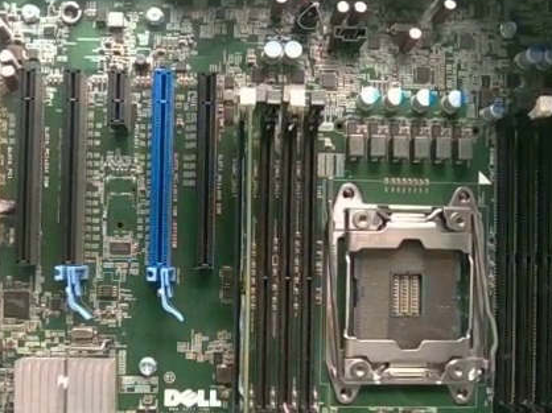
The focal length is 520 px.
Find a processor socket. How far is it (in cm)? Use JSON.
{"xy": [408, 286], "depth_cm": 24.8}
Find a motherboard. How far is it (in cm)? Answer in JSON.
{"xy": [126, 221], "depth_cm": 24.7}
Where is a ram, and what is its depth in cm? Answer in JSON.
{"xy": [243, 269], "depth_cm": 24.4}
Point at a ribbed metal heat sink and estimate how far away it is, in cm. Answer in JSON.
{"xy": [61, 403], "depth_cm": 23.7}
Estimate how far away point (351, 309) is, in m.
0.246
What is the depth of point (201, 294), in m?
0.247
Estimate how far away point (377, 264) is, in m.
0.247
